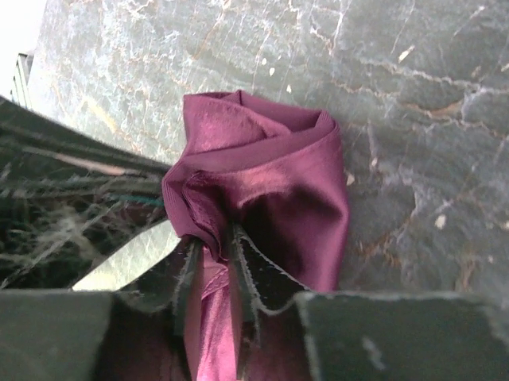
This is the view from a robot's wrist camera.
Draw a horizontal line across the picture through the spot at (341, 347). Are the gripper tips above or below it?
above

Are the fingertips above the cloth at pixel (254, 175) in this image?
no

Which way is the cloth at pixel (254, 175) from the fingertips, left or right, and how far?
0.013 metres right

